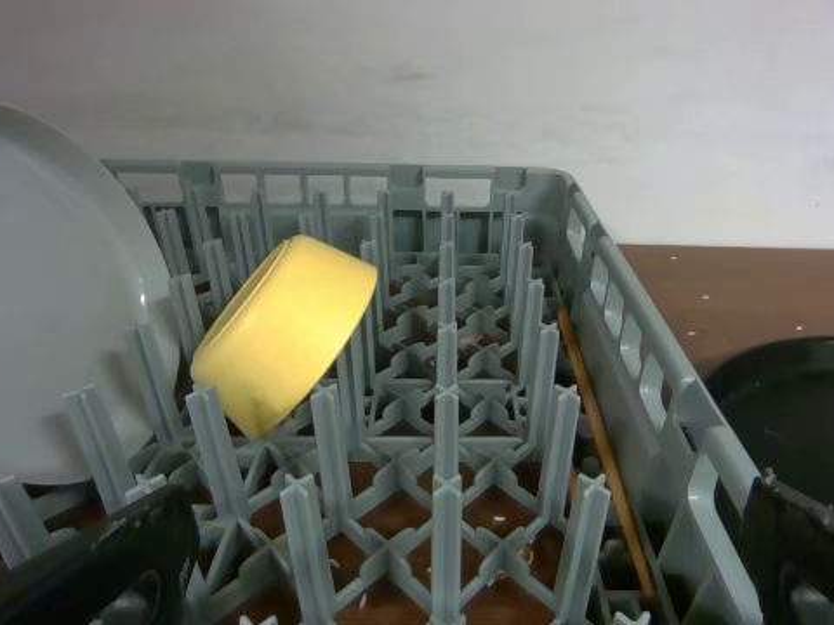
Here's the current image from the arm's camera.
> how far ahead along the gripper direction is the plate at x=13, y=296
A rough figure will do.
19 cm
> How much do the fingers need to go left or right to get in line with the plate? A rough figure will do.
left 24 cm
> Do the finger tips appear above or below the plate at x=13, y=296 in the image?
below
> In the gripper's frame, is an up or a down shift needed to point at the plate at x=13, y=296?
down
